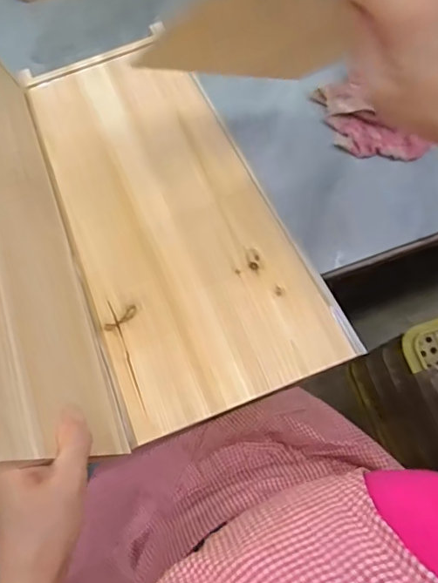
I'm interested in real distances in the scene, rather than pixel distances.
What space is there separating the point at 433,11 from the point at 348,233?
0.896 feet

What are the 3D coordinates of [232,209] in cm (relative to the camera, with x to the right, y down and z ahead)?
(1.1, -8.4, 52.4)

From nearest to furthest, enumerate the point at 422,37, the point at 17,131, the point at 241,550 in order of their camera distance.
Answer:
the point at 241,550 → the point at 422,37 → the point at 17,131

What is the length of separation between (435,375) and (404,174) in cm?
36.4

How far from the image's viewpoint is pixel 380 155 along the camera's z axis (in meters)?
0.574

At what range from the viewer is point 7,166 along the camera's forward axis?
0.425 m

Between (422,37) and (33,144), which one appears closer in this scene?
(422,37)

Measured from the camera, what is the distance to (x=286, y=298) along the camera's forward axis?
49.9 cm

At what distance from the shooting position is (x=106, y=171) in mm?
533

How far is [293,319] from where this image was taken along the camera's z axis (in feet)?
1.618

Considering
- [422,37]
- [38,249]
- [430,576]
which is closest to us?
[430,576]

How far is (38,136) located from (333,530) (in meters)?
0.483

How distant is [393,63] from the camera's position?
320mm

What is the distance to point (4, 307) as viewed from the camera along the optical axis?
328 millimetres

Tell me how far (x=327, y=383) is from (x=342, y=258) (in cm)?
71.2

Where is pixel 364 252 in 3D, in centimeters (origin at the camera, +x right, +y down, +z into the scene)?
(14.9, -3.9, 54.4)

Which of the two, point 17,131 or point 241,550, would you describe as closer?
point 241,550

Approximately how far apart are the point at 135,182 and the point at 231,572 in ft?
1.289

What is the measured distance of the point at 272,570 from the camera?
9.66 inches

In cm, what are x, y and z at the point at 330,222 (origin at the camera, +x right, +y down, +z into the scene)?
(11.8, -7.3, 56.2)

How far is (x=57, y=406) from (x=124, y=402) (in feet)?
0.393

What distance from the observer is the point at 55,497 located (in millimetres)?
299

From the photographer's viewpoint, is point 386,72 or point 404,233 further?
point 404,233
